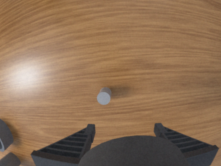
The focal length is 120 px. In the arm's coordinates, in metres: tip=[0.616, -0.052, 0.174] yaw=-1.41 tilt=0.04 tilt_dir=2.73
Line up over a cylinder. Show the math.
Cylinder: pixel (104, 95)
Spot straight below the gripper: (122, 98)
Error right in the image ≈ -0.028 m
Error up in the image ≈ 0.013 m
Image right, in the arm's axes = (cos(yaw), sin(yaw)) = (cos(-1.41), sin(-1.41)) = (0.160, -0.987)
Image up, in the arm's axes = (-sin(yaw), cos(yaw)) = (0.987, 0.160)
Move = error right × image right + error up × image up = -0.028 × (0.160, -0.987) + 0.013 × (0.987, 0.160) = (0.008, 0.030) m
Target = tip + move = (0.616, -0.052) + (0.008, 0.030) = (0.624, -0.022) m
Length of the move = √(0.008² + 0.030²) = 0.031 m
Lined up before moving (within 0.02 m)? 0.031 ≥ 0.02, so no
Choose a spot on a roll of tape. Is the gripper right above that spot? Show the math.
Roll of tape: pixel (1, 133)
Spot straight below the gripper: (122, 98)
Error right in the image ≈ -0.329 m
Error up in the image ≈ -0.104 m
Image right, in the arm's axes = (cos(yaw), sin(yaw)) = (cos(-1.41), sin(-1.41)) = (0.160, -0.987)
Image up, in the arm's axes = (-sin(yaw), cos(yaw)) = (0.987, 0.160)
Move = error right × image right + error up × image up = -0.329 × (0.160, -0.987) + (-0.104) × (0.987, 0.160) = (-0.155, 0.308) m
Target = tip + move = (0.616, -0.052) + (-0.155, 0.308) = (0.461, 0.256) m
Length of the move = √((-0.155)² + 0.308²) = 0.345 m
Lined up (within 0.02 m)? 0.345 ≥ 0.02, so no
